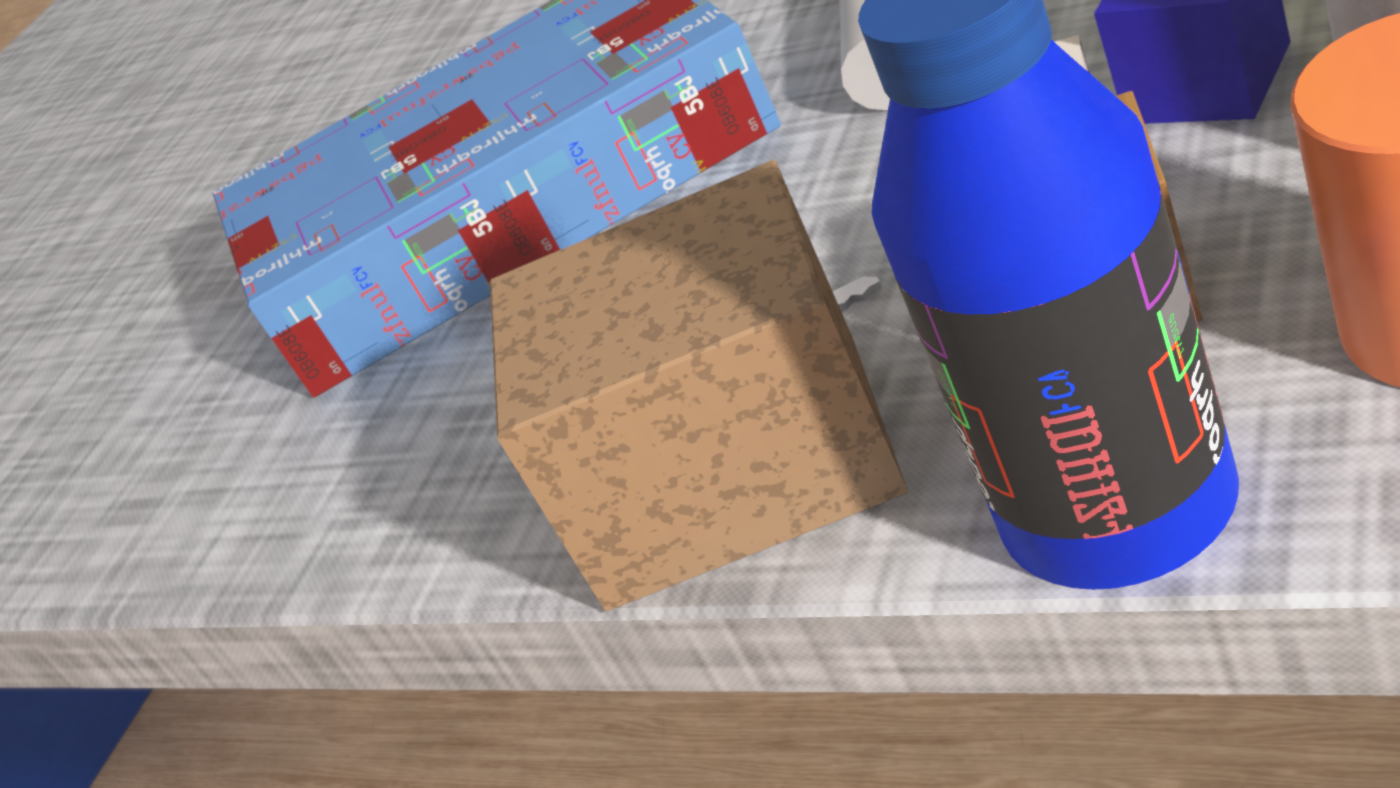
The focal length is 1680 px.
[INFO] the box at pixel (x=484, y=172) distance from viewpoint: 496 millimetres
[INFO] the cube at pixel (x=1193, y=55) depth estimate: 428 millimetres
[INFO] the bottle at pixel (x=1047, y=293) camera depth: 289 millimetres
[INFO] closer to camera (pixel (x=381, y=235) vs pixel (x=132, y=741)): pixel (x=381, y=235)
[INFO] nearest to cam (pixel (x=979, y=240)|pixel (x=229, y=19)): pixel (x=979, y=240)
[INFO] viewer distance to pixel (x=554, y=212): 510 millimetres
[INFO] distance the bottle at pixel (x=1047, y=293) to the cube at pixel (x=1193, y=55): 168 millimetres
